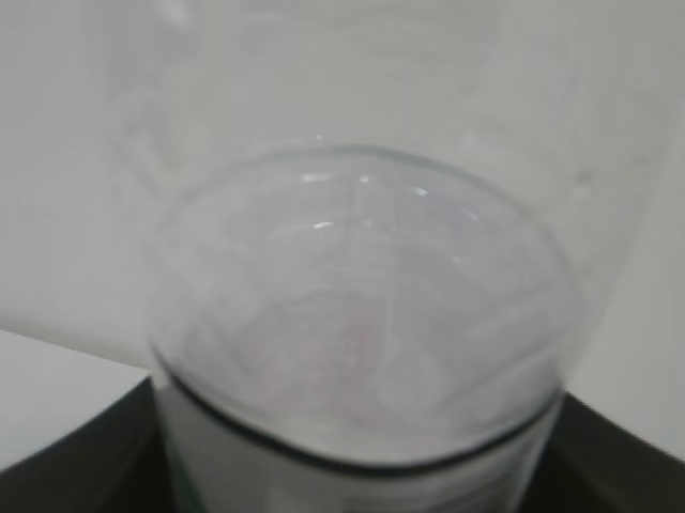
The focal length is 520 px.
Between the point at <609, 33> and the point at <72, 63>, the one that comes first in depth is the point at <609, 33>.
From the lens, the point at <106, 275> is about 45.5 centimeters away.
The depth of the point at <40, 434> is 38.1 centimeters.
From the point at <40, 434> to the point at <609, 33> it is 45.9 centimeters.
